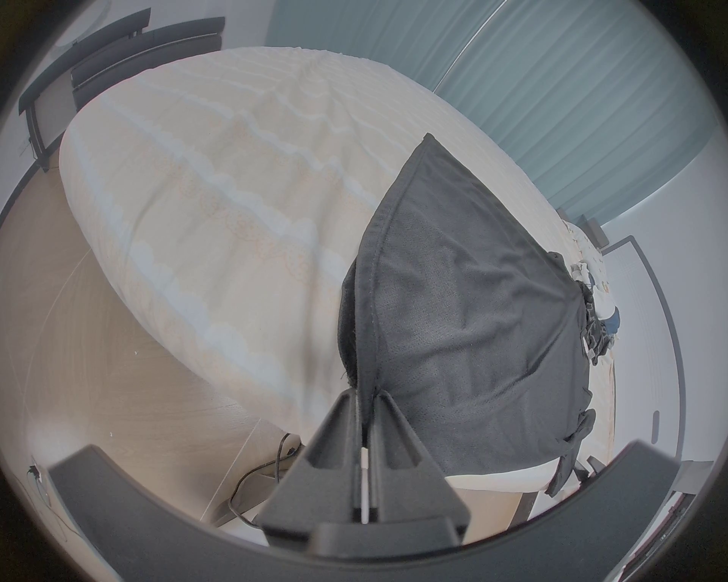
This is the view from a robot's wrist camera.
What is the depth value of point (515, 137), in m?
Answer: 0.938 meters
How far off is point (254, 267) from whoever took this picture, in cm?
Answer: 10.7 centimeters
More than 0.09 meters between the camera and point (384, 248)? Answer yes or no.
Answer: yes
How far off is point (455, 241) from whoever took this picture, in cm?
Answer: 17.5 centimeters
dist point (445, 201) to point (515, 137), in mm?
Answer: 1565 millimeters
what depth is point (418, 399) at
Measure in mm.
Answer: 108 millimeters
